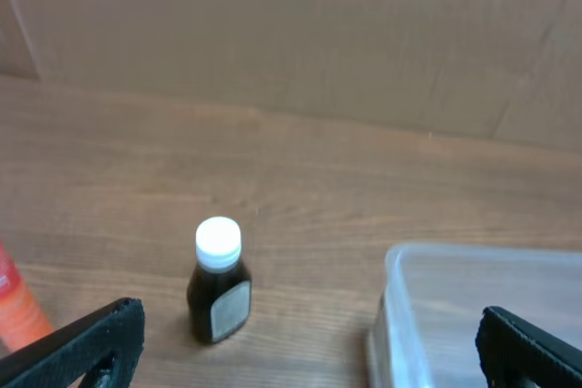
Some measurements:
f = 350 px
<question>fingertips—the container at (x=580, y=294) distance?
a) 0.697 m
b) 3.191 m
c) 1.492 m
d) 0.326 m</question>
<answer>d) 0.326 m</answer>
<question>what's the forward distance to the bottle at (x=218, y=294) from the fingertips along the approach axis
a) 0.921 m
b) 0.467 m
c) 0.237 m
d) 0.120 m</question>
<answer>d) 0.120 m</answer>
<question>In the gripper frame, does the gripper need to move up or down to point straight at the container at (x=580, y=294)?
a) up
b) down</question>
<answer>b) down</answer>
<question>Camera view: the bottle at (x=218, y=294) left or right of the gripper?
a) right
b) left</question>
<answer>b) left</answer>
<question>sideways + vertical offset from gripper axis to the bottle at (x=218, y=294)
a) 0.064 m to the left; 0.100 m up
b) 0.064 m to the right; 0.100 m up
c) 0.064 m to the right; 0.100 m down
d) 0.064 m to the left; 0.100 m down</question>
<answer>d) 0.064 m to the left; 0.100 m down</answer>
